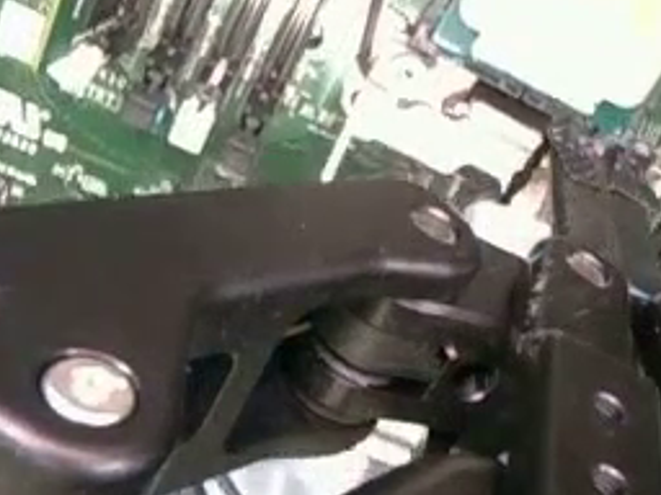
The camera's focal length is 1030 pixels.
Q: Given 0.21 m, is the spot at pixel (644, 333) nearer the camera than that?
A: yes
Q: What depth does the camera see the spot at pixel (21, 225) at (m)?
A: 0.085 m
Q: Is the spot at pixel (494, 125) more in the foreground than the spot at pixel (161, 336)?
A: no
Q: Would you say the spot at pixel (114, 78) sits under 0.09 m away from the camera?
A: no
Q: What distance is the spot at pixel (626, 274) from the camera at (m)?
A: 0.129 m
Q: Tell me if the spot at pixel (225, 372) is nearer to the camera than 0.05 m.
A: no
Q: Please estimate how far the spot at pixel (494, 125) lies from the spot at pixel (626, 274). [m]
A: 0.089 m
